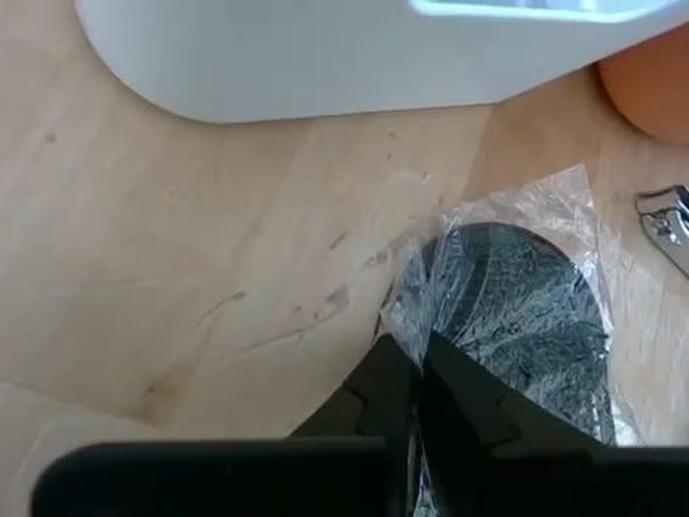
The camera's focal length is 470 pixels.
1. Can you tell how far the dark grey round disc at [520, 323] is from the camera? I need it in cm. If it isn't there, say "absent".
12.3 cm.
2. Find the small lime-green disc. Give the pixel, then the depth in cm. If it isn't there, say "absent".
absent
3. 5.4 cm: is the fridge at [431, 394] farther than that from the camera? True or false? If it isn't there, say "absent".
absent
